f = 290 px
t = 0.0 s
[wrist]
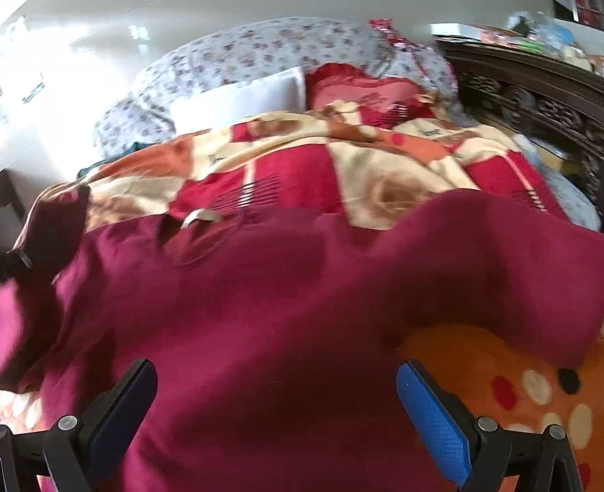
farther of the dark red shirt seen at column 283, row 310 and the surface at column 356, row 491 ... the dark red shirt seen at column 283, row 310
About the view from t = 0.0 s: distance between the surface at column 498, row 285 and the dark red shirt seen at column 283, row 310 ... 18.4 cm
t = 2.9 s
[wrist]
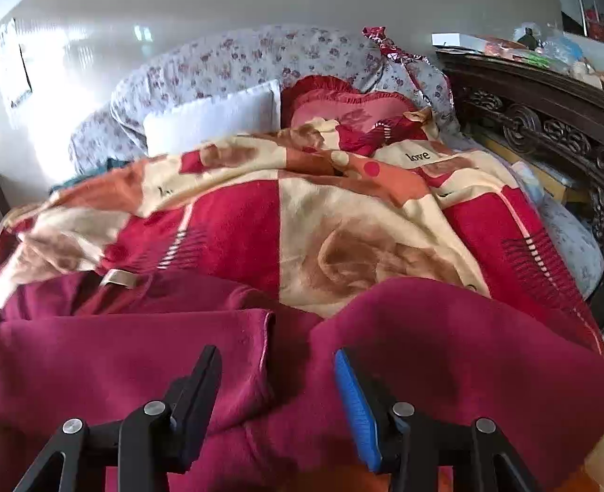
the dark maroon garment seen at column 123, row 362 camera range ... 16.1 cm
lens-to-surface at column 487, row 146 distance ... 93.3 cm
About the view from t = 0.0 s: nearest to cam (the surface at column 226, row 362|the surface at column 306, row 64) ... the surface at column 226, row 362
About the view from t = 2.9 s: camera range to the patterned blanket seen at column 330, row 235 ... 32.7 cm
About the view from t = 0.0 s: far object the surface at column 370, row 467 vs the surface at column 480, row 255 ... the surface at column 480, row 255
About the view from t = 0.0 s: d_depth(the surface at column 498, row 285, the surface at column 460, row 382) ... 3.2 cm
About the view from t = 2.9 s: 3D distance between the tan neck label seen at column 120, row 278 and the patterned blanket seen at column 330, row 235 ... 23.2 cm
